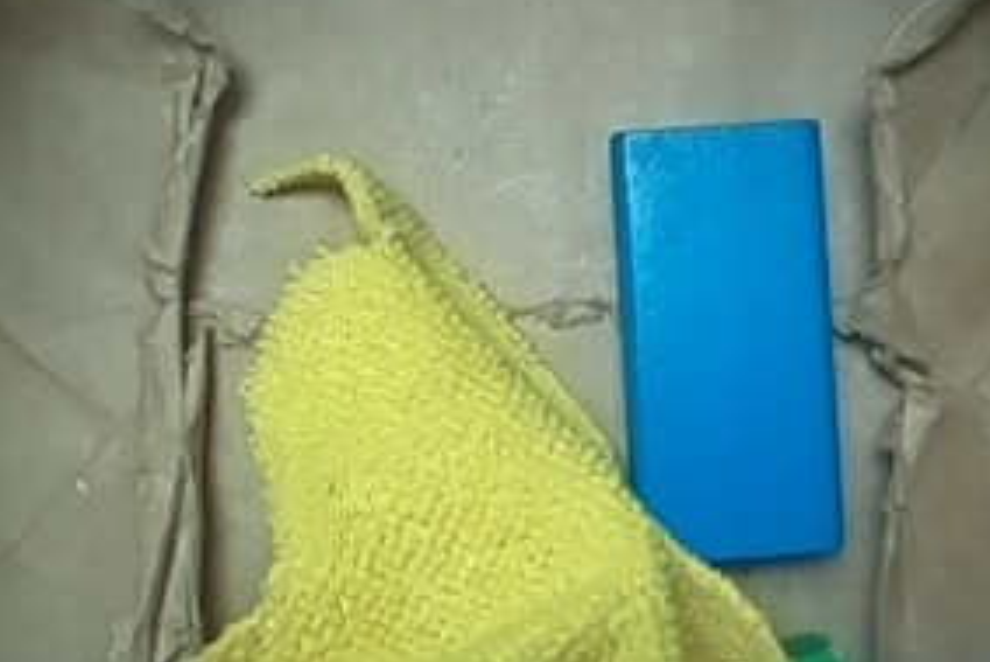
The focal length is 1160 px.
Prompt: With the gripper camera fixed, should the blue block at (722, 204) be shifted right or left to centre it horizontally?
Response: left

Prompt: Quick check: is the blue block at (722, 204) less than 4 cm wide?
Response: yes

